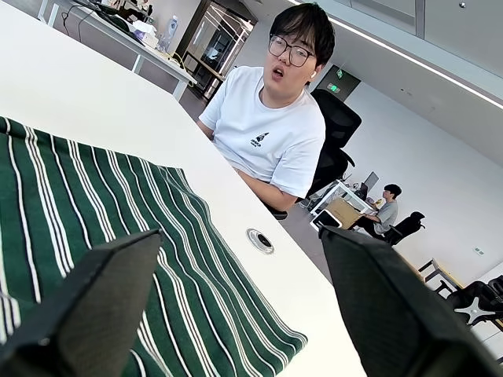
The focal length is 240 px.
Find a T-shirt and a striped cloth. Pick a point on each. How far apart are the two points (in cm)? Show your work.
T-shirt: at (273, 144), depth: about 83.3 cm
Striped cloth: at (72, 196), depth: about 22.0 cm
Offset across the image: about 32.2 cm
Depth offset = 83.3 - 22.0 = 61.3 cm
Total distance = sqrt(offset across the image^2 + depth offset^2) = sqrt(32.2^2 + 61.3^2) = 69.2 cm
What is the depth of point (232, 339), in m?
0.207
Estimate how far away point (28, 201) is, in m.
0.188
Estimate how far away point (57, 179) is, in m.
0.225
